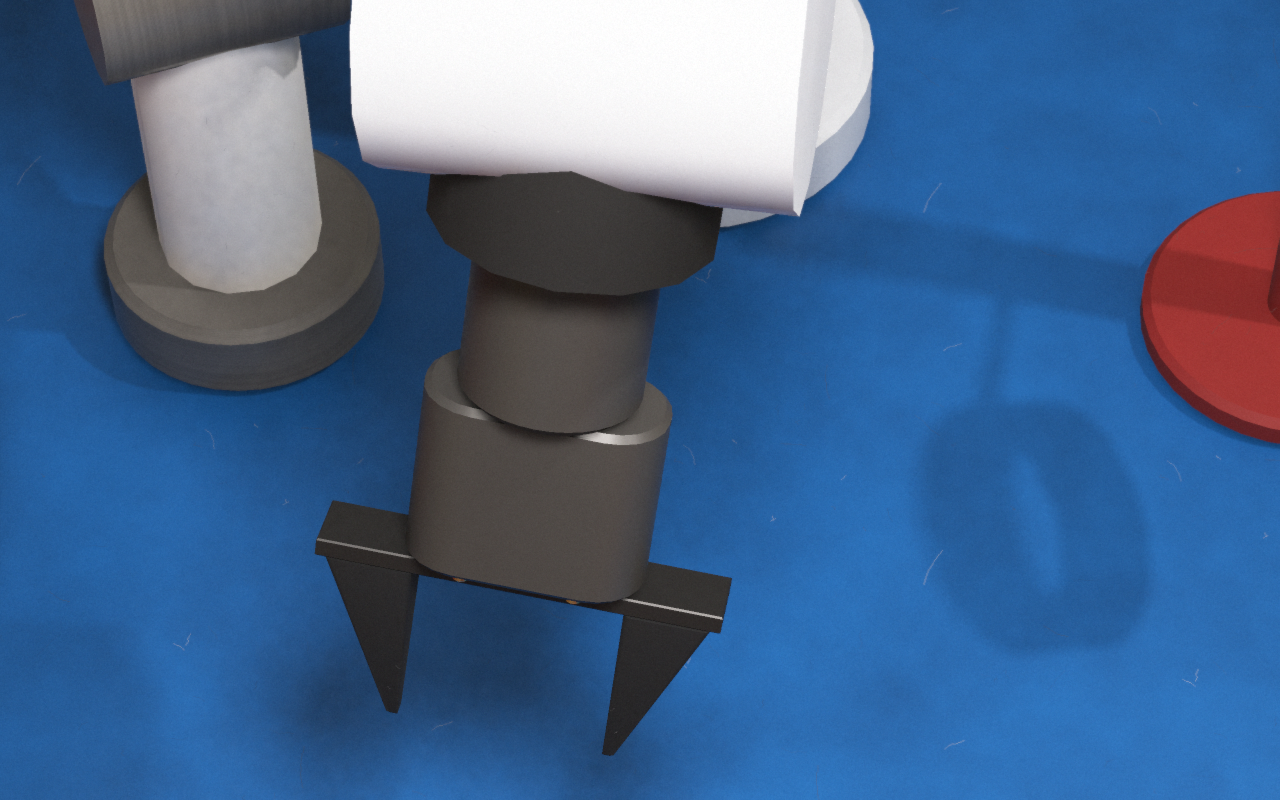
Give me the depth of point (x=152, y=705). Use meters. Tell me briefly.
1.24 m from the camera.

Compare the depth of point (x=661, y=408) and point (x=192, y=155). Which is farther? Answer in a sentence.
That would be point (x=192, y=155).

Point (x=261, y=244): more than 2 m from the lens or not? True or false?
False.

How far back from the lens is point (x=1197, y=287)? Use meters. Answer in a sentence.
I'd say 1.34 m.

